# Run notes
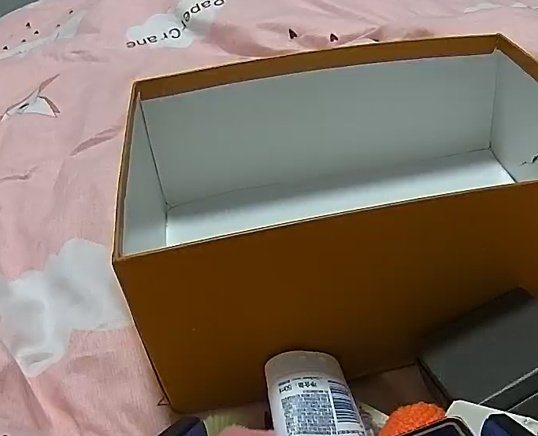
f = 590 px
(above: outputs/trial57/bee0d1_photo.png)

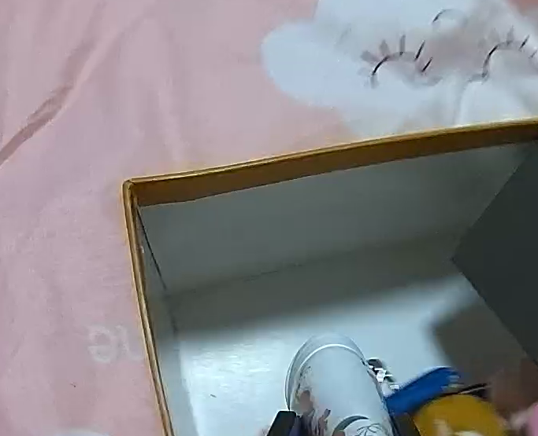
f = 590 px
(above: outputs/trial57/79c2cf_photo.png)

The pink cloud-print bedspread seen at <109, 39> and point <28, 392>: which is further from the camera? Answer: The pink cloud-print bedspread seen at <109, 39>
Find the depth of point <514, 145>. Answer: 23.9cm
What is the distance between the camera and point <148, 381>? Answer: 26.5cm
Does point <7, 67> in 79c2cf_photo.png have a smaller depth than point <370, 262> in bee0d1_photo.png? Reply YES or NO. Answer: NO
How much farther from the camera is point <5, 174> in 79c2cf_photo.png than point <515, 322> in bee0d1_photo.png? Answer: 5.6cm
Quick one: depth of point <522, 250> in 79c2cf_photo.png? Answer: 20.0cm
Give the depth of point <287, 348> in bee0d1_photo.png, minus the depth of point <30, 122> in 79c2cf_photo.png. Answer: -4.9cm
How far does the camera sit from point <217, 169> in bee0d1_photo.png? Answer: 47.8cm
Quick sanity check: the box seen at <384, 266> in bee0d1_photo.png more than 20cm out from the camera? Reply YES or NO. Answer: YES
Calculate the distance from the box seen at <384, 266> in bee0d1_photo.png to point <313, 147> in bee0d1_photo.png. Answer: 21.2cm
